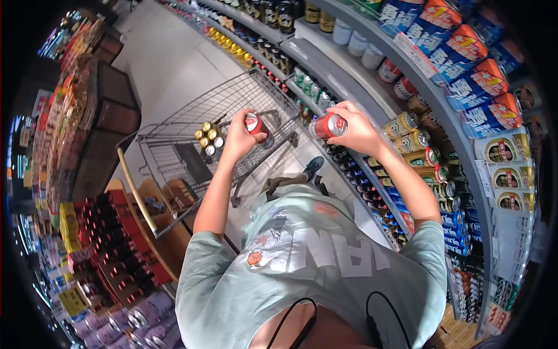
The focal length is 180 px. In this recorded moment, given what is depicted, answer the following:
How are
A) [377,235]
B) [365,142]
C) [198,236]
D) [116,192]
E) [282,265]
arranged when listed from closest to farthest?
1. [282,265]
2. [365,142]
3. [198,236]
4. [116,192]
5. [377,235]

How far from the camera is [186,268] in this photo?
293mm

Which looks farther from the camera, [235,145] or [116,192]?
[116,192]

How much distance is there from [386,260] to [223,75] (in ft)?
6.064

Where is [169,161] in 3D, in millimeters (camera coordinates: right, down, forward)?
(-545, -92, 752)

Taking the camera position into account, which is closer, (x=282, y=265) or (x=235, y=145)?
(x=282, y=265)

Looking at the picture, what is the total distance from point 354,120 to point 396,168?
0.134 meters

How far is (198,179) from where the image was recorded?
82.7cm

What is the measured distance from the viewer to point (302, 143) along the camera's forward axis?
146.2 cm

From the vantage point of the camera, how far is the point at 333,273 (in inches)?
8.91

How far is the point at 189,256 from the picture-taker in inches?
12.70

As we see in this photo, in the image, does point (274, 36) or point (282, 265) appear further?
point (274, 36)

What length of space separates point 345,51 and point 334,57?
0.211ft

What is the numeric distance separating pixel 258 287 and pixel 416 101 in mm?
623

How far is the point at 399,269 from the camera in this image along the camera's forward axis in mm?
216

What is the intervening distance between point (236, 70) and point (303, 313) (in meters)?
1.758

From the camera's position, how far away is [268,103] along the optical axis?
3.366 ft

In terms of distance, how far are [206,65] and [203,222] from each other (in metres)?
1.876

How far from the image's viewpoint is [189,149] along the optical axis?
2.962ft

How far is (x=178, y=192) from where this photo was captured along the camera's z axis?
128.2 centimetres

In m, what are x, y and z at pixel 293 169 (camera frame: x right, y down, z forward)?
(0.109, -0.097, 1.489)

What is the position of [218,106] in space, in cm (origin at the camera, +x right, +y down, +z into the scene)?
(-35.2, -42.5, 91.3)

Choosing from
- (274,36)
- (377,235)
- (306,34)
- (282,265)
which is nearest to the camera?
(282,265)
